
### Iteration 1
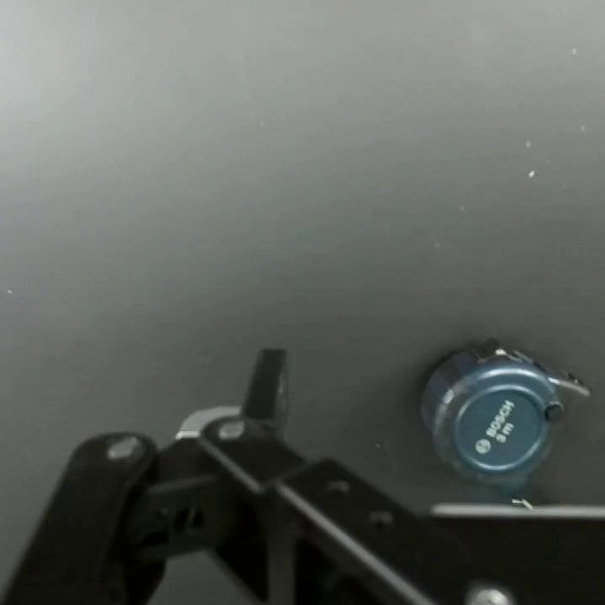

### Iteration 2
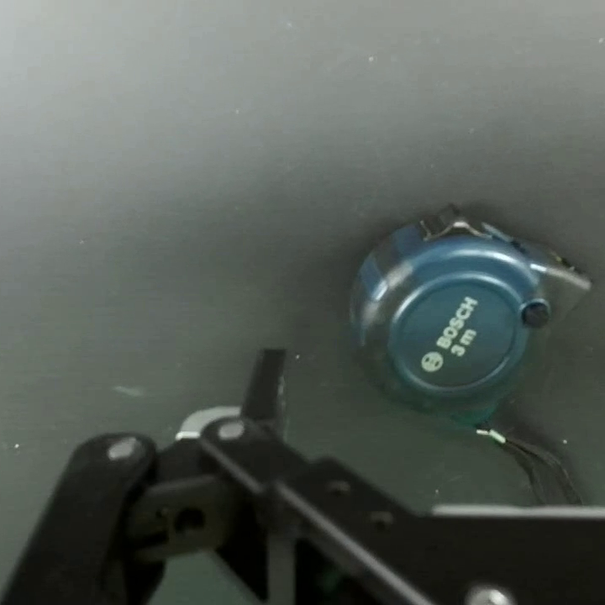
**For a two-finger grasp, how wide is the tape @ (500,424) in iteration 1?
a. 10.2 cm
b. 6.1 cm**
b

